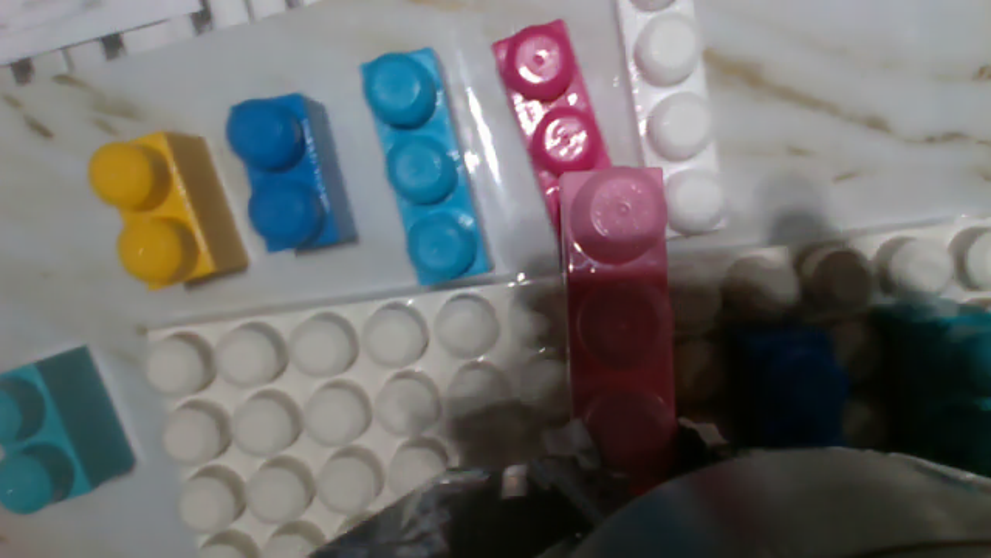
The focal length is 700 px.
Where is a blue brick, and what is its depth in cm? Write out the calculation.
Position in the image: (404, 84)
Opposite edges: (395, 53), (452, 277)
Size in the image = sqrt((452 - 395)^2 + (277 - 53)^2) = 231 px
Real size: about 8.8 cm
Depth = focal length * real size / size in the image = 700 * 8.8 / 231 = 26.7 cm
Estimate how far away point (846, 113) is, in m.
0.318
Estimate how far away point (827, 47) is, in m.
0.315
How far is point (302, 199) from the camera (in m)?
0.278
